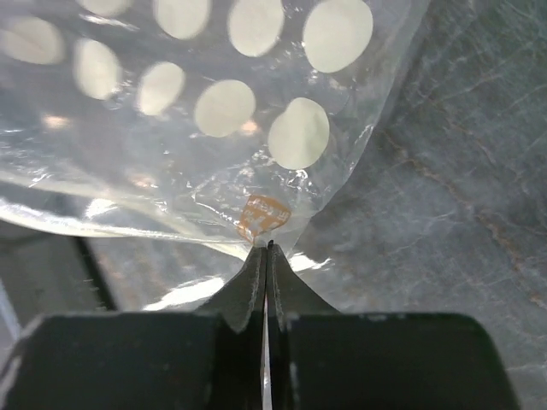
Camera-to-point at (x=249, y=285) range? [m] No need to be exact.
0.10 metres.

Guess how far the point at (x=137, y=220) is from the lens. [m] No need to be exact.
0.21 metres, roughly.

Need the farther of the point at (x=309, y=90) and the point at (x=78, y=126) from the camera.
Probably the point at (x=78, y=126).

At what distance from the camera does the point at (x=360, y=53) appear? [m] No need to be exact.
Around 0.15 metres.

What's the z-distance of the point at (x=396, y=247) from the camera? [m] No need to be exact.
0.16 metres, roughly.

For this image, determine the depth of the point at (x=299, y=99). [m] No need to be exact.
I'd estimate 0.16 metres.

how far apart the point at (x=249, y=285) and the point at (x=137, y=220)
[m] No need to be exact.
That's roughly 0.14 metres.

